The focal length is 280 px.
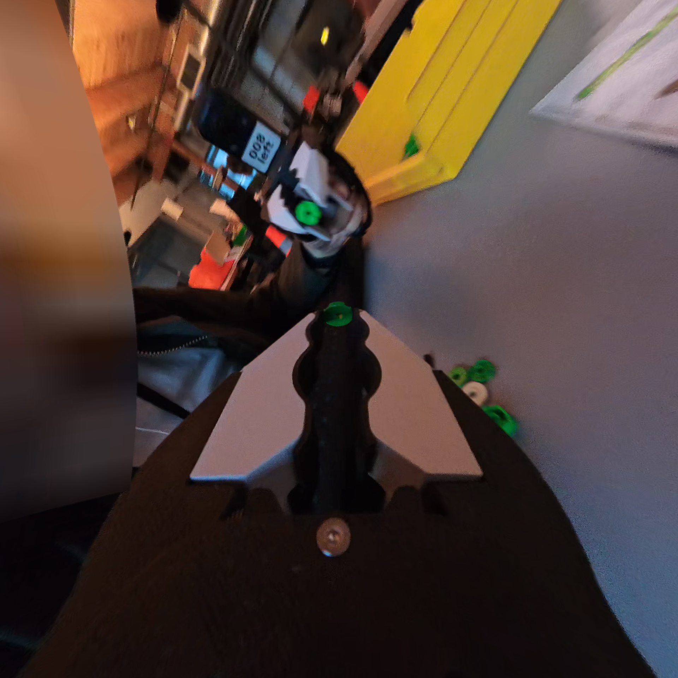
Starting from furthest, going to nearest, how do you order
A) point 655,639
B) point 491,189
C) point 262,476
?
point 491,189, point 655,639, point 262,476

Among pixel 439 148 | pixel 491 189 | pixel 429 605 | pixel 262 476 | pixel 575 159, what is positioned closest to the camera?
pixel 429 605

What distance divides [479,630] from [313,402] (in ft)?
0.871

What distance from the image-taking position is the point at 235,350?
0.404m

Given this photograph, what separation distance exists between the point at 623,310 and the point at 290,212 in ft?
0.701

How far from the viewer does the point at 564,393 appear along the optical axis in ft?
0.483

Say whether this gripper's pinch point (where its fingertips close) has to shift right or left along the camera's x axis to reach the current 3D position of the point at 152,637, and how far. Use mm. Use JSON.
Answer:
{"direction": "left", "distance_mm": 24}

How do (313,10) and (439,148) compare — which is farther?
(313,10)

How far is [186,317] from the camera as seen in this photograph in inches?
16.84

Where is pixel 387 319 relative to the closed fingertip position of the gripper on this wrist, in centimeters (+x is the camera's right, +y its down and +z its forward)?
(5.3, -0.7, 14.8)

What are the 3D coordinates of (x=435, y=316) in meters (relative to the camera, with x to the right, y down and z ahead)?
(0.084, -0.020, 0.248)

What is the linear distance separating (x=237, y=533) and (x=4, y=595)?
10.98 inches

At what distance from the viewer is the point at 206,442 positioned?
0.234 ft

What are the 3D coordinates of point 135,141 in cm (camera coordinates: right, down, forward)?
(-351.6, -341.3, 490.5)

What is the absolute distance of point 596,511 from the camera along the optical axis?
119 mm

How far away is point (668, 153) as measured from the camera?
16.1cm

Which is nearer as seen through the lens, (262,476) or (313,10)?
(262,476)

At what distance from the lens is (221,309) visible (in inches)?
17.83

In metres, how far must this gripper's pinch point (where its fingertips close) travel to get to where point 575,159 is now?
0.218

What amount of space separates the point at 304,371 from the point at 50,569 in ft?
0.889

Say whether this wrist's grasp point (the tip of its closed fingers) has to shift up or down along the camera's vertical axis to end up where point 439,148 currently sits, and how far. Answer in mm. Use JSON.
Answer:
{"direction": "up", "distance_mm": 189}

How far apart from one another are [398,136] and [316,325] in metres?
0.500

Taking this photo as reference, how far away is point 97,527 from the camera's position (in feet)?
0.758

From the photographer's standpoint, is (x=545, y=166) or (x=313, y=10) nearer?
(x=545, y=166)

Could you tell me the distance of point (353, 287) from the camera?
367 mm

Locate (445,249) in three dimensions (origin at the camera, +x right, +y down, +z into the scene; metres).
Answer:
(0.105, -0.088, 0.280)

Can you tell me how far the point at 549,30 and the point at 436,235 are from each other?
260 mm
